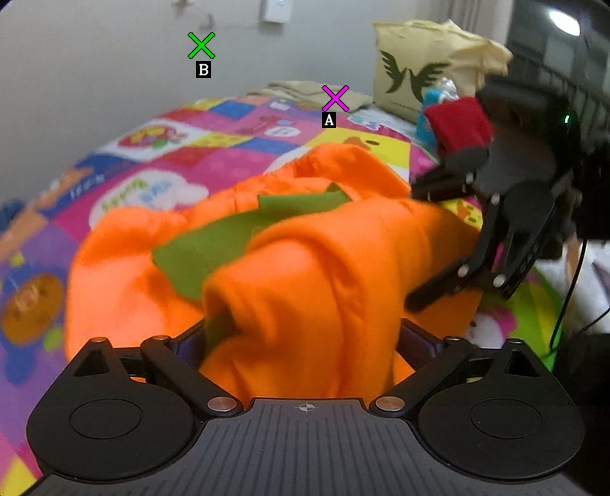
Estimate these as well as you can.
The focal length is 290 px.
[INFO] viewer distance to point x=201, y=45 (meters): 0.725
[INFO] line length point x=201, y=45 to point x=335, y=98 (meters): 0.502
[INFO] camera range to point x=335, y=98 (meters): 0.768
